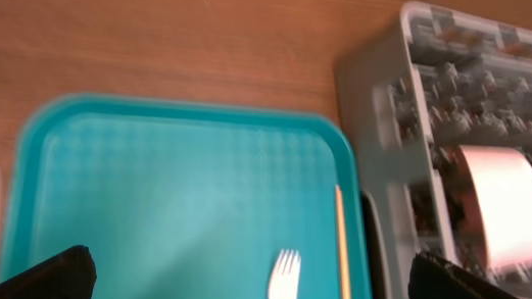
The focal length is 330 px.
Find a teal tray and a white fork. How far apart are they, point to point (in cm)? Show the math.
Teal tray: pixel (181, 186), depth ~ 29.7 cm
White fork: pixel (285, 277), depth ~ 30.3 cm
Difference in the image plane ~ 12.6 cm
Depth difference = 30.3 - 29.7 = 0.6 cm
Distance = sqrt(difference in the image plane**2 + depth difference**2) = sqrt(12.6**2 + 0.6**2) = 12.6 cm
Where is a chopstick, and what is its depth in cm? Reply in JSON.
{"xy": [344, 263], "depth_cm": 32.6}
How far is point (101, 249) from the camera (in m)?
0.263
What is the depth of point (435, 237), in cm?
26.1
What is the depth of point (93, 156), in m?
0.279
